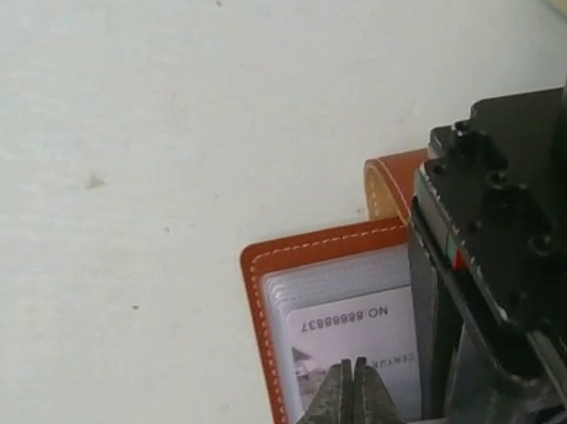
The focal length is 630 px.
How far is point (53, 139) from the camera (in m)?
0.169
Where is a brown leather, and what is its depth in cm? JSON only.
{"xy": [392, 168], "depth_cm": 17.4}
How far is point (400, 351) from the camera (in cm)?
18.1
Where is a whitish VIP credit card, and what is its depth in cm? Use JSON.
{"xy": [350, 328], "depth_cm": 17.6}
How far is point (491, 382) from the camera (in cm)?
11.8
